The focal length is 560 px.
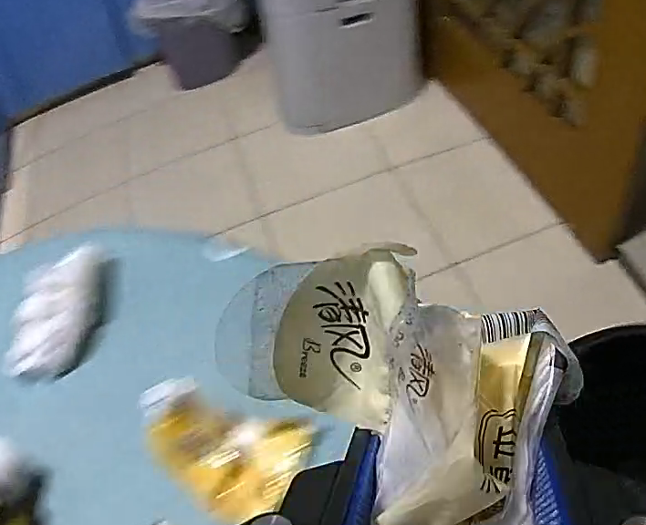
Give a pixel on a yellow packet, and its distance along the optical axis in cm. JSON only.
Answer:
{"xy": [222, 447], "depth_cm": 23.9}

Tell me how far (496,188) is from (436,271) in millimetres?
255

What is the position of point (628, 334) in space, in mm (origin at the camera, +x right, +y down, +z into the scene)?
(171, 40, 281)

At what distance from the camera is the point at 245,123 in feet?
4.649

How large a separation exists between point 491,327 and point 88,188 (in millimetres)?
1453

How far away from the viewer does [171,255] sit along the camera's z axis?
1.117 feet

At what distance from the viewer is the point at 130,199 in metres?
1.319

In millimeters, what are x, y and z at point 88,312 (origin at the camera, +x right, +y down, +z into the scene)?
(-139, 26, 307)

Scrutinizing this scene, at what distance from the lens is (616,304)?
912 mm

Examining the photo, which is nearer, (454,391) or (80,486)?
(454,391)

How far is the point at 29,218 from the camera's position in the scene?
1.367 metres

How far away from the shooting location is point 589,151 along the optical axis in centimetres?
87.0

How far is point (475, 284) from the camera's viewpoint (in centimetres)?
99.5

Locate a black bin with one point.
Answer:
(641,419)

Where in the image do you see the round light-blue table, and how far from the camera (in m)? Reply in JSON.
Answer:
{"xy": [112, 365], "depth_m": 0.299}

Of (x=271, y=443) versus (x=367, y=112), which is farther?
(x=367, y=112)

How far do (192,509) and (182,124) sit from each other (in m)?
1.361

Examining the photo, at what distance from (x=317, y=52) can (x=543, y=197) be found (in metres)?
0.585

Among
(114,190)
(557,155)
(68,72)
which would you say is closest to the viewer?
(557,155)

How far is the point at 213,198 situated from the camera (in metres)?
1.263
